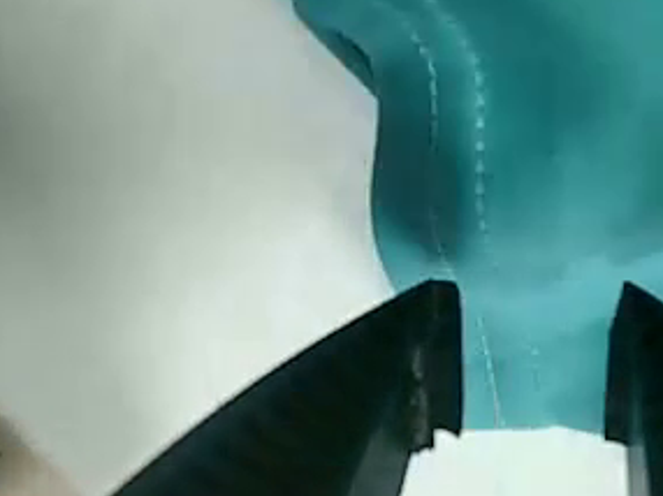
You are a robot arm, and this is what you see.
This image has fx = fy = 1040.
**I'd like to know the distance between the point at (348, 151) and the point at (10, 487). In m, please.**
0.082 m

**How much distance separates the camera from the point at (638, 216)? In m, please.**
0.131 m

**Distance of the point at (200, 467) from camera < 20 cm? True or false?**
True

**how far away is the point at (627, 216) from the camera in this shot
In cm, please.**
13.1 cm

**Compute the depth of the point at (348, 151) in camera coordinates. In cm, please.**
14.4 cm

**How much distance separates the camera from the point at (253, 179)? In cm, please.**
14.8 cm

